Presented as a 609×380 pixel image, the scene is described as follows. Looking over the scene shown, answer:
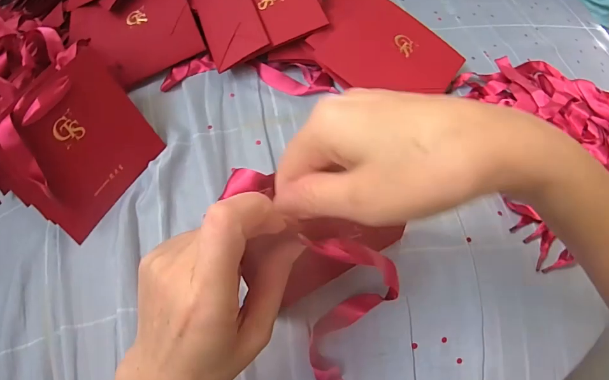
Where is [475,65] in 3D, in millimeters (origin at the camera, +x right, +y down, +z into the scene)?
(220, -165, 462)

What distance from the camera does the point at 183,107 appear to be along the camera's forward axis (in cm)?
42.9

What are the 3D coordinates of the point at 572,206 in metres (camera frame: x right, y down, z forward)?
(0.107, 0.006, 0.132)

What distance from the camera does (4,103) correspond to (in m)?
0.298

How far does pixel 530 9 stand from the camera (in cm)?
57.1

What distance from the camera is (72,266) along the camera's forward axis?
327 millimetres

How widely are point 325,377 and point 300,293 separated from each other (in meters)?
0.074

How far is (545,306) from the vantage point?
0.303m

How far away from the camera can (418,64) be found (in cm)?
42.8

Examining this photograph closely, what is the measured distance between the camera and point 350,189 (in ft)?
0.510

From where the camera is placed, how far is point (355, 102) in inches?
6.15

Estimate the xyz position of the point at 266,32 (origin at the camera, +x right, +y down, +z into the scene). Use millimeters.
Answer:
(-46, -182, 428)

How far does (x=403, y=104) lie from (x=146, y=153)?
12.52 inches

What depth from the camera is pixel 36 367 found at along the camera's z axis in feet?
0.898
